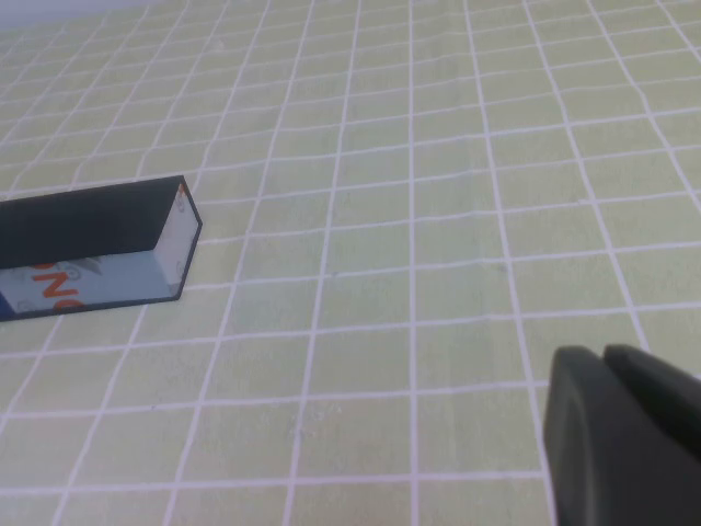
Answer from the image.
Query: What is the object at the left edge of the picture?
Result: A box with a black top
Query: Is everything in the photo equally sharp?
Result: No, the dark part in the lower right corner is blurry, while the surface is clearer.
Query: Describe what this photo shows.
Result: A pale surface with a grid of light lines fills most of the view. A dark-topped box with pale sides and orange lettering sits at the left, partly cut off by the edge. A dark, blurry part, likely the gripper, shows in the lower right corner.
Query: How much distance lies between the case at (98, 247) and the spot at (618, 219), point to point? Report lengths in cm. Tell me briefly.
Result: approx 27.6 cm
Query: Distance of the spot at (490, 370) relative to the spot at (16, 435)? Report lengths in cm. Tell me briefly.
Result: About 22.3 cm, straight-line.
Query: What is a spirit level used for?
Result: It is used to check whether a surface is level or upright.
